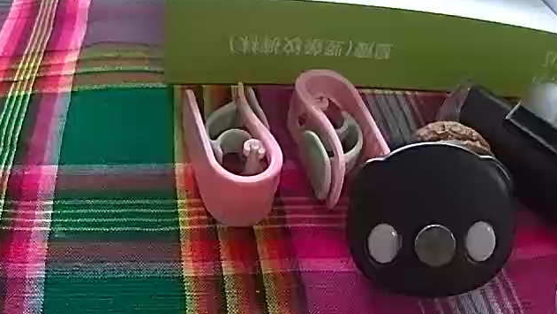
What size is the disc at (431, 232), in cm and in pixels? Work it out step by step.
True size ≈ 4.1 cm
Opposite edges: (431, 141), (431, 298)
Size in pixels = 298 - 141 = 157 px
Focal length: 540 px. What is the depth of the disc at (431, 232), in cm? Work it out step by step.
Distance from the camera = focal length · true size / size in pixels = 540 · 4.1 / 157 = 14.1 cm
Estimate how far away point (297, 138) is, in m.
0.173
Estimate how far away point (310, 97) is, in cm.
16.6
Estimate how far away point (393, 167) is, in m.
0.136
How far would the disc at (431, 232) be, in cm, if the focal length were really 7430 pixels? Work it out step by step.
Distance from the camera = focal length · true size / size in pixels = 7430 · 4.1 / 157 = 194.0 cm
